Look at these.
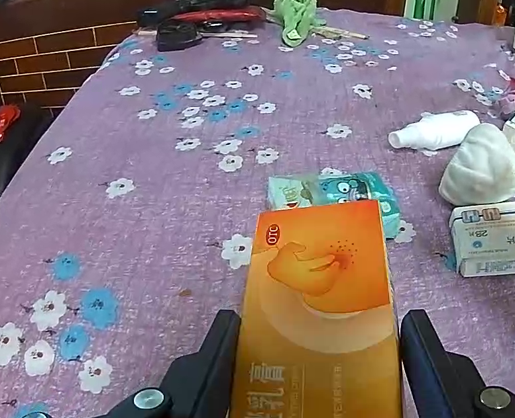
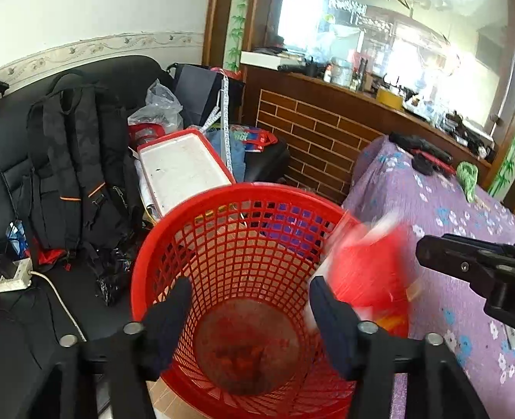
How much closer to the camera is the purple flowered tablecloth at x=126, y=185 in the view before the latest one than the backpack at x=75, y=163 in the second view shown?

0.166m

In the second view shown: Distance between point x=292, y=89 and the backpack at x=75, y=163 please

about 0.857m

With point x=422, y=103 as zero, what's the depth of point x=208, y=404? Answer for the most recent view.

about -0.603m

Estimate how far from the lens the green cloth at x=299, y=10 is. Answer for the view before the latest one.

about 0.579m

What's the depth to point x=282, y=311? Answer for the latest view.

about 0.284m

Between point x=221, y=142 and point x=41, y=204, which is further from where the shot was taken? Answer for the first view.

point x=221, y=142

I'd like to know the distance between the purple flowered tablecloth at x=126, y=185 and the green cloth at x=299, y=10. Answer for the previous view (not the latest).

about 0.434m

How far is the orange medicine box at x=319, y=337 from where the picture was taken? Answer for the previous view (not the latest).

about 0.110m

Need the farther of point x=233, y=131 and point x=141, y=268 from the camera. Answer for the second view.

point x=233, y=131

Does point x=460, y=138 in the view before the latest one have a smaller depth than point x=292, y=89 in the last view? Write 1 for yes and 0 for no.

1

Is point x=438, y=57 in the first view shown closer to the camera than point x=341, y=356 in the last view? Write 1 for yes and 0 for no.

0

